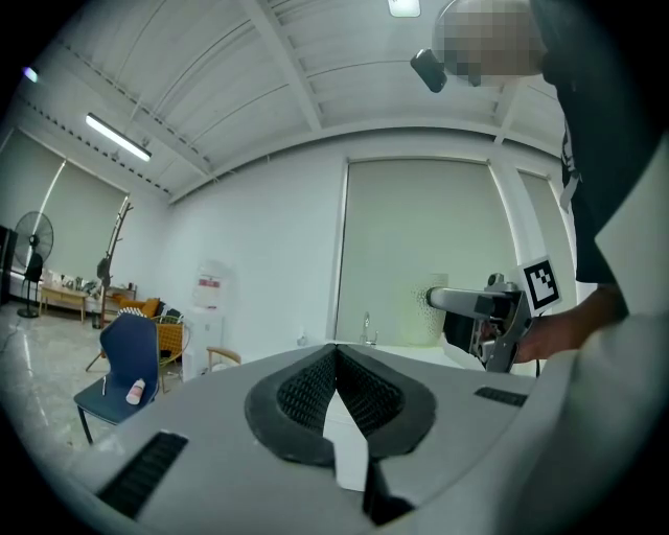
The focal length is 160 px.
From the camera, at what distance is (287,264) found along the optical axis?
48.70 inches

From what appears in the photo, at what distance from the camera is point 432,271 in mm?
1091

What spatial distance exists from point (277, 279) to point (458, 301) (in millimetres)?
1236

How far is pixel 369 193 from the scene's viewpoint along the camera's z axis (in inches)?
55.23

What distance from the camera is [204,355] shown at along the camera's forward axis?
1051mm

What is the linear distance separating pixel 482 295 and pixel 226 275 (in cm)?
178.8

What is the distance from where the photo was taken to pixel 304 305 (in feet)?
3.65

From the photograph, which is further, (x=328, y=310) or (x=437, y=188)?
(x=437, y=188)

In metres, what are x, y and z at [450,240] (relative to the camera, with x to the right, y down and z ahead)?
(0.920, -0.205, 1.105)

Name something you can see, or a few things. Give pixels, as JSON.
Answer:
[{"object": "cup", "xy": [437, 322]}]

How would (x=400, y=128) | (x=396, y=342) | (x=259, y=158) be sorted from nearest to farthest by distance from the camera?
1. (x=396, y=342)
2. (x=400, y=128)
3. (x=259, y=158)

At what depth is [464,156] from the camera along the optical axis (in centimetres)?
118.2

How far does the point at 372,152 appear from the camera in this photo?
1417mm

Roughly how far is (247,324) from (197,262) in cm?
123.6

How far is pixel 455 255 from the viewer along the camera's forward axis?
106.7 centimetres

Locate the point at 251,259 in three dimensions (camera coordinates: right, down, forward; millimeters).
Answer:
(-789, -60, 1363)

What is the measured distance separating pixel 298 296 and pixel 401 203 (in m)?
1.18

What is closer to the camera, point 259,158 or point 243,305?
point 243,305
